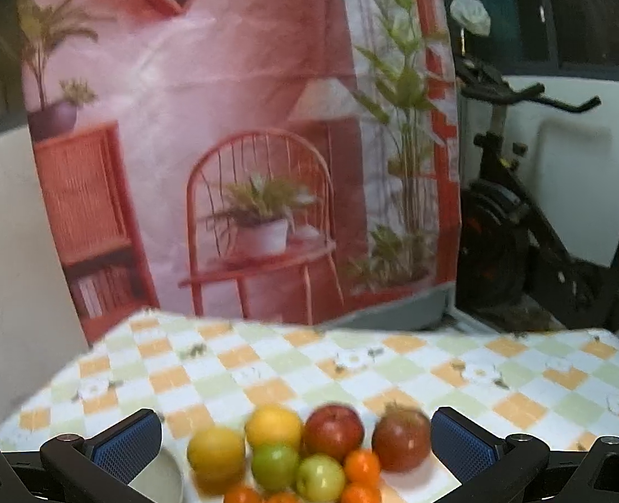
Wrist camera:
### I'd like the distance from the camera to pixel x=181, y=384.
~54.6 cm

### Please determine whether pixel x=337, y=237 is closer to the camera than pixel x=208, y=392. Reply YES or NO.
NO

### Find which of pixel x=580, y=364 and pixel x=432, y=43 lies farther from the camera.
pixel x=432, y=43

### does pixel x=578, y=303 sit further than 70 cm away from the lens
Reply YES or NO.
YES

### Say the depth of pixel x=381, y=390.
~49.9 cm

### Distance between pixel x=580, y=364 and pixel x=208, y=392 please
~53.2 cm

